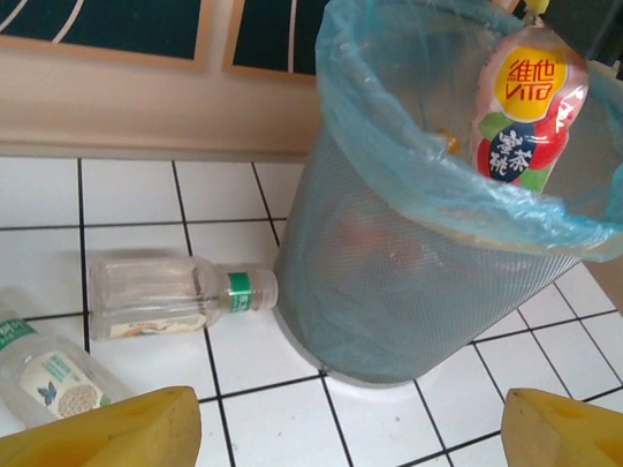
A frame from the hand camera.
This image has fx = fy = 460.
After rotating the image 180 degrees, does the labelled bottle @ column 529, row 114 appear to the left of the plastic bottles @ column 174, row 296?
yes

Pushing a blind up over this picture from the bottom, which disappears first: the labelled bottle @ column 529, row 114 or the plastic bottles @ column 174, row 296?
the plastic bottles

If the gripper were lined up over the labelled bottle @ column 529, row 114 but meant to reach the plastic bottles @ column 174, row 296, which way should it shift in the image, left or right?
left

